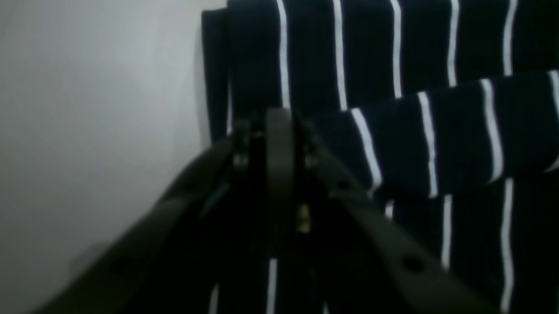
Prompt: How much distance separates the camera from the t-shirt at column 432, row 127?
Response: around 169 millimeters

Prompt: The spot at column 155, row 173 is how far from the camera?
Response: around 164 millimeters

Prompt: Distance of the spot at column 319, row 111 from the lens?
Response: around 166 millimeters

